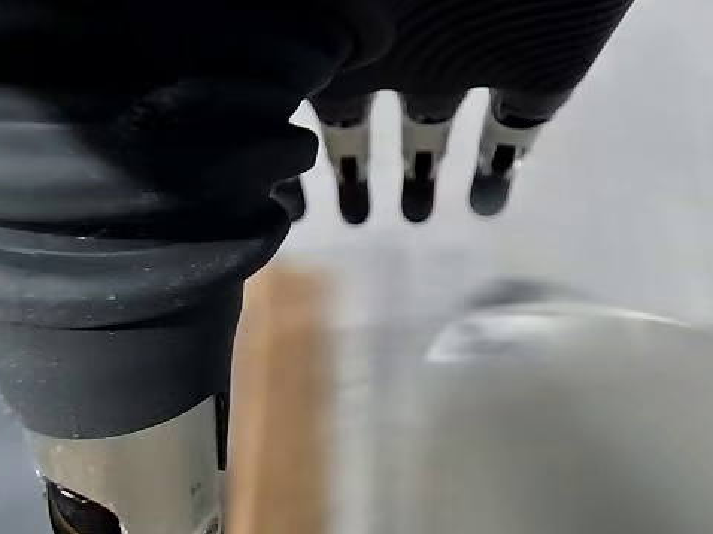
<question>So how far away from us is point x=69, y=175 in this picture? Report lengths in cm.</question>
<answer>4.8</answer>
<question>So how far away from us is point x=134, y=379 in this picture? Report lengths in cm.</question>
<answer>6.3</answer>
<question>So how far away from us is point x=348, y=66 in this picture? Report lengths in cm.</question>
<answer>7.5</answer>
<question>So how far away from us is point x=112, y=142 in this picture? Report lengths in cm.</question>
<answer>4.9</answer>
<question>So how far away from us is point x=481, y=173 in this picture? Report lengths in cm.</question>
<answer>16.6</answer>
<question>So how far away from us is point x=170, y=396 in this picture? Report lengths in cm.</question>
<answer>6.8</answer>
